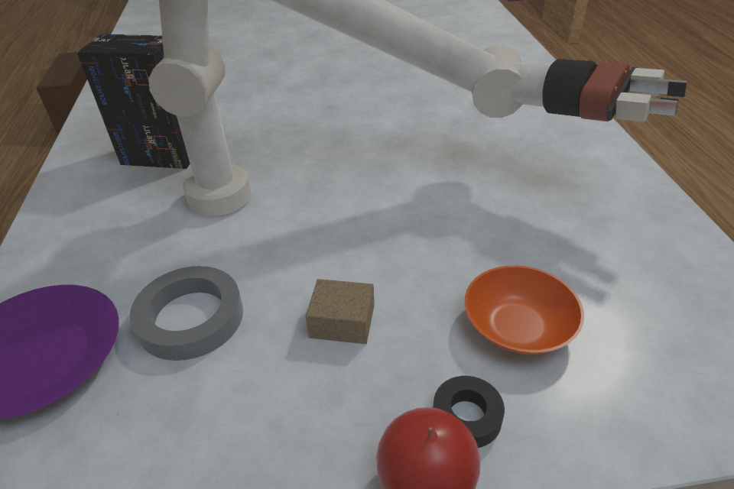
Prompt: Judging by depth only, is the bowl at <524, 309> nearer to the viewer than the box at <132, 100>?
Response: Yep.

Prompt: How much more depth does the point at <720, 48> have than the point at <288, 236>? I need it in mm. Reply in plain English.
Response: Roughly 1974 millimeters farther from the camera.

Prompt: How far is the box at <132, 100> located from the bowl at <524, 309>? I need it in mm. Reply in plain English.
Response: It comes to 582 millimeters.

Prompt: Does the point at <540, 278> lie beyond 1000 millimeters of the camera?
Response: Nope.

